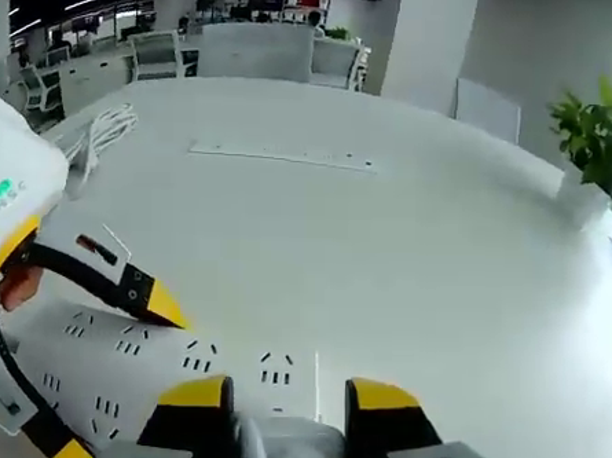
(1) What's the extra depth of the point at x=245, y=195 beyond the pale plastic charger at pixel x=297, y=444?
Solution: About 250 millimeters.
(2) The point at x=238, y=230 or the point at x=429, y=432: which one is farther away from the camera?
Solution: The point at x=238, y=230.
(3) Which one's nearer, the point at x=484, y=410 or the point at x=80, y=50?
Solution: The point at x=484, y=410.
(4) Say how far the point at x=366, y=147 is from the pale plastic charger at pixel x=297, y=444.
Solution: About 477 millimeters.
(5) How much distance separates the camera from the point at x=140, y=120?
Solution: About 486 millimeters.
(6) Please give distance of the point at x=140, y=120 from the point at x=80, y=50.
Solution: About 4429 millimeters.
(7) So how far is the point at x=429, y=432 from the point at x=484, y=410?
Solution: About 170 millimeters.
